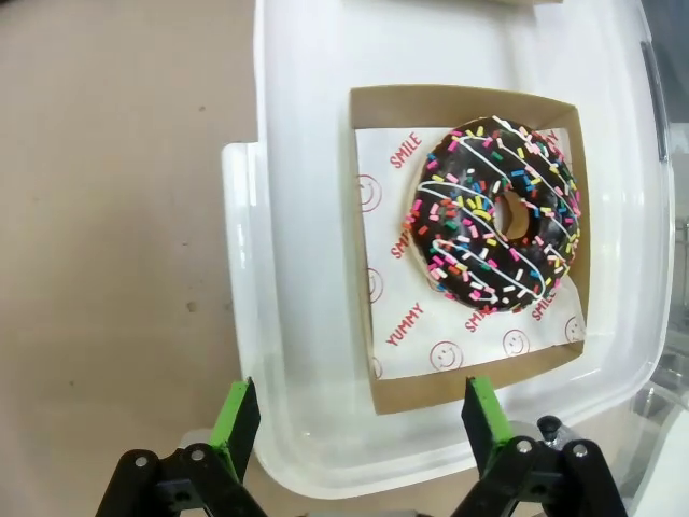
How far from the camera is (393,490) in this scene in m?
0.22

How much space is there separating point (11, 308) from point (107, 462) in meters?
0.10

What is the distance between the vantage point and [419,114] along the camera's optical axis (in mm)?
170

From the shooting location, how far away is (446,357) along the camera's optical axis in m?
0.20

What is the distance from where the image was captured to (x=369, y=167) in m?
0.18

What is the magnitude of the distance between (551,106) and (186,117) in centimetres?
18.3

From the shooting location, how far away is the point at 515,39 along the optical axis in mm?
192

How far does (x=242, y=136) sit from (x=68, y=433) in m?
0.20

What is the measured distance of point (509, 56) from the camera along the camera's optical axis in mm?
193

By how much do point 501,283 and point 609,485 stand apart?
107 millimetres

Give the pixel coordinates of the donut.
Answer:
(495, 215)

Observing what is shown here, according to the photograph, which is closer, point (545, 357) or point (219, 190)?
point (219, 190)

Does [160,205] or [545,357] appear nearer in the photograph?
[160,205]

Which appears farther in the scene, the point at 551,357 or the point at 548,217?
the point at 551,357

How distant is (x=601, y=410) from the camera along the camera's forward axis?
0.22 meters

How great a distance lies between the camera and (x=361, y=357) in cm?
19.6

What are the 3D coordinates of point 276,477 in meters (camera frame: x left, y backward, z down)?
(0.034, -0.169, 0.103)

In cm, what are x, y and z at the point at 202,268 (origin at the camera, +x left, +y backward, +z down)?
(6.8, -17.8, 0.1)
